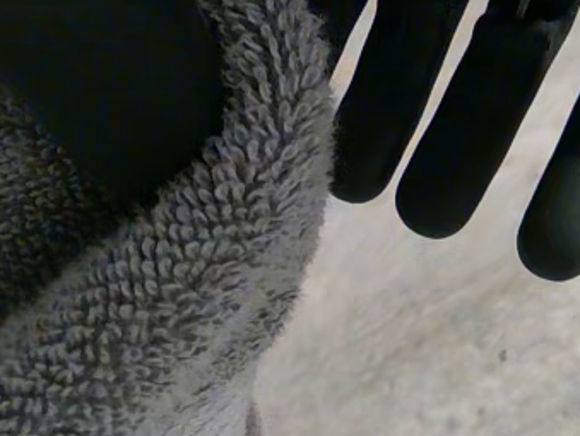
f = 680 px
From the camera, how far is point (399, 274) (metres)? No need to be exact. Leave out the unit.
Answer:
0.68
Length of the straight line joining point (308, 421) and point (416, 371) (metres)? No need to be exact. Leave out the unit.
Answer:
0.12
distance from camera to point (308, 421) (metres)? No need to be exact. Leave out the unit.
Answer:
0.65
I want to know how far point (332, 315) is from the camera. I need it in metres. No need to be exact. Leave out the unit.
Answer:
0.69
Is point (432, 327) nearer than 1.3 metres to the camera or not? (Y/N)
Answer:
Y
